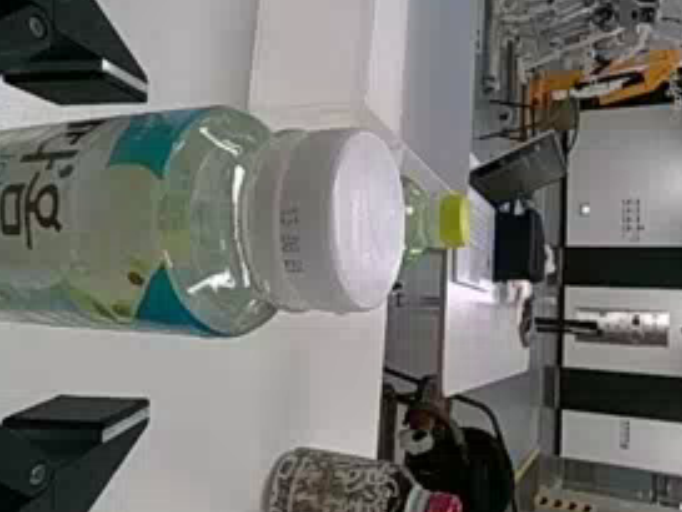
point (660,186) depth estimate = 5.921 meters
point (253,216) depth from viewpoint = 0.113 meters
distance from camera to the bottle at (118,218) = 0.117 meters
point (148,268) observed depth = 0.116 meters
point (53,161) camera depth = 0.127 meters
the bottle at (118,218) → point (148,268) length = 0.012 meters
